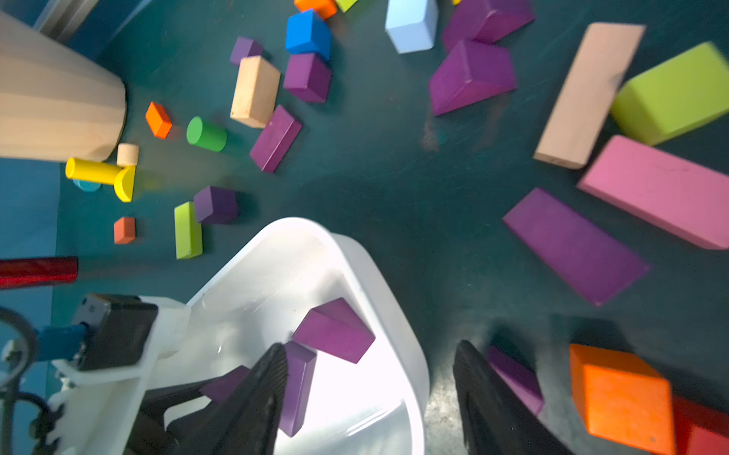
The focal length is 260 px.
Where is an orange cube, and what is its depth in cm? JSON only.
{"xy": [158, 119], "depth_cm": 36.7}
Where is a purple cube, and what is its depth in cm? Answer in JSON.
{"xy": [307, 81], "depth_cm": 22.6}
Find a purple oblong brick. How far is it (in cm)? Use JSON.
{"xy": [598, 266], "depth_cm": 13.1}
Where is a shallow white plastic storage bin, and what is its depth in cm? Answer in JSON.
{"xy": [300, 266], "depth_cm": 23.4}
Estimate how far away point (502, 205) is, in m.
0.173
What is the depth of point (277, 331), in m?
0.245
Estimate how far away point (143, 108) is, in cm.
41.5
